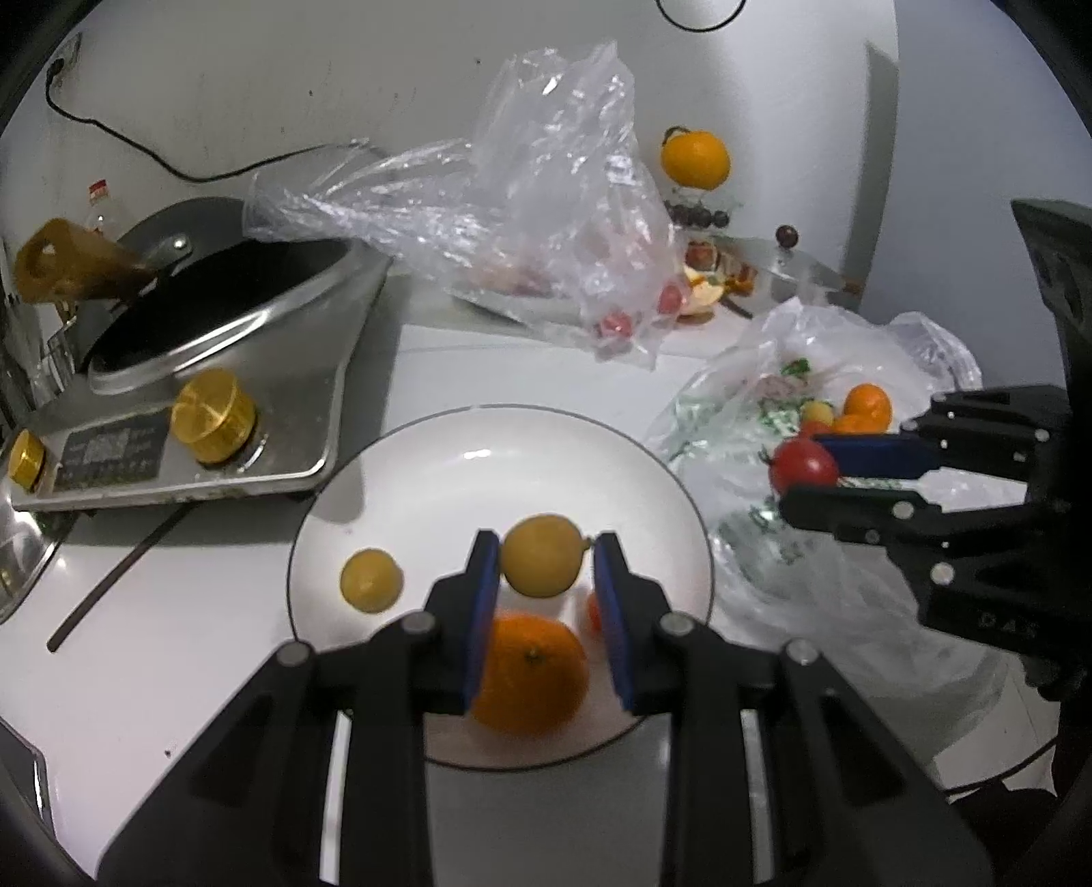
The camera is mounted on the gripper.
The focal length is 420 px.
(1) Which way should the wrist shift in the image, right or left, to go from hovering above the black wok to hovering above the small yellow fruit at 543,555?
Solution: Right.
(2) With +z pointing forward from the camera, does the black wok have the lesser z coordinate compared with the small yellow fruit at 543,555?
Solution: No.
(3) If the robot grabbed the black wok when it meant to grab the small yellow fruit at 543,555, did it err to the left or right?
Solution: Left.
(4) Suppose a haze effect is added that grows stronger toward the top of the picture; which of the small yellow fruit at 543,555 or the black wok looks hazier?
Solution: The black wok.
